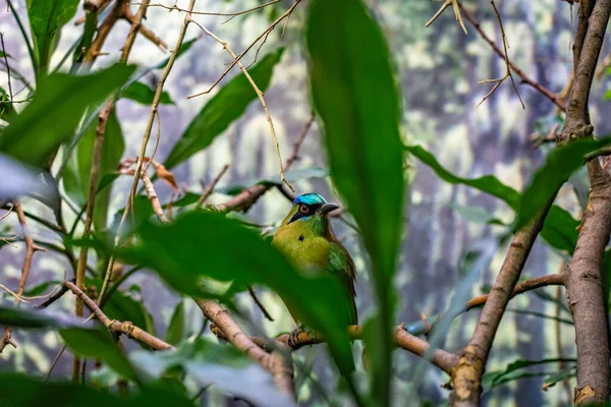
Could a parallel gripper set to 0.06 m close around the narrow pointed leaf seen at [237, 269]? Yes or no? no
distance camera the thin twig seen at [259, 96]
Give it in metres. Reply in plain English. The camera depth at the thin twig seen at [259, 96] is 1.51 m.
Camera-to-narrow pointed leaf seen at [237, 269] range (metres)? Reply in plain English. From the lens, the narrow pointed leaf seen at [237, 269] is about 0.97 m away.
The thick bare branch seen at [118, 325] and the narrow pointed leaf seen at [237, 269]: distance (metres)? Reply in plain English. The direct distance between the thick bare branch seen at [118, 325] and the narrow pointed leaf seen at [237, 269] works out to 0.40 m.
